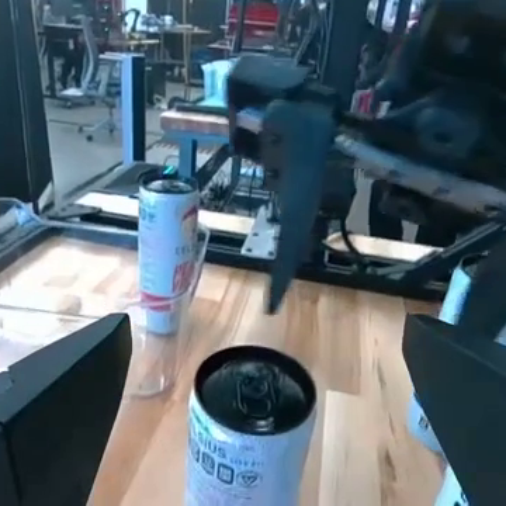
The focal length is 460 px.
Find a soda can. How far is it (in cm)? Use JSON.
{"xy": [167, 191], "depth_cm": 39.4}
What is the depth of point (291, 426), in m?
0.18
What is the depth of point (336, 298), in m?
0.57
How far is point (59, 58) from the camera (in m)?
4.71
